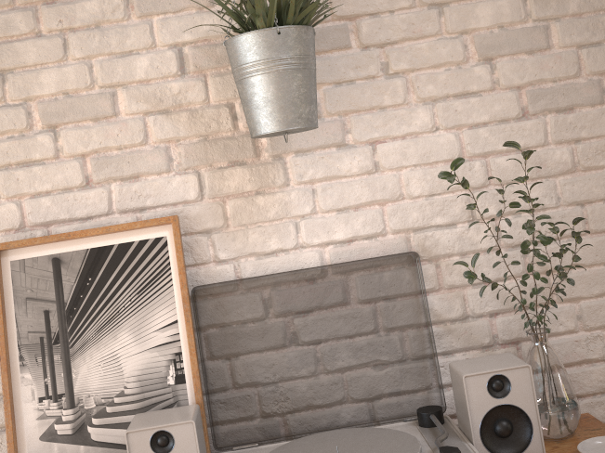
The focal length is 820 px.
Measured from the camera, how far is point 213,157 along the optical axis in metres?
1.84

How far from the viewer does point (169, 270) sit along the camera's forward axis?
1.80 metres

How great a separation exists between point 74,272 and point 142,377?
0.27 metres

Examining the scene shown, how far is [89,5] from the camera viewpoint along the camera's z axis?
181 cm

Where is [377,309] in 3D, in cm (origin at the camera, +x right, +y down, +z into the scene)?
(17, 18, 186)

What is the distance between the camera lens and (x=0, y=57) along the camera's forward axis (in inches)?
71.2

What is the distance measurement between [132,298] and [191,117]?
1.38 ft

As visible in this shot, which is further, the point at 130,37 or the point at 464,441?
the point at 130,37

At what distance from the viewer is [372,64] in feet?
6.08

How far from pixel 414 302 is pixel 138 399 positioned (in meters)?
0.63

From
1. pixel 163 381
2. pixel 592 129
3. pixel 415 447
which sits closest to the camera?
pixel 415 447

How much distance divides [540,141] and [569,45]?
0.23 m

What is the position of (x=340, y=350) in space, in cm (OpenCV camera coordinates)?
(8, 27, 185)

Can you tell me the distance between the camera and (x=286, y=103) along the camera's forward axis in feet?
5.25

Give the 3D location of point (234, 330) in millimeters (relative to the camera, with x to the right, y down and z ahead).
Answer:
(-151, 228, 1846)

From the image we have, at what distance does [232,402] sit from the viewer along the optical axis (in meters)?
1.84

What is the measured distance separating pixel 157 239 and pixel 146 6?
1.73ft

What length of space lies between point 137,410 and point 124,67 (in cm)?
75

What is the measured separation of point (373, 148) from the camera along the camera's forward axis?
186 centimetres

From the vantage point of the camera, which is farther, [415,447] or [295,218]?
[295,218]

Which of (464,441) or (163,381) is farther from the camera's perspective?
(163,381)

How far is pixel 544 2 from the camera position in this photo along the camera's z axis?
1.87 meters

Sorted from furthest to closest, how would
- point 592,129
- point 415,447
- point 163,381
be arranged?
1. point 592,129
2. point 163,381
3. point 415,447
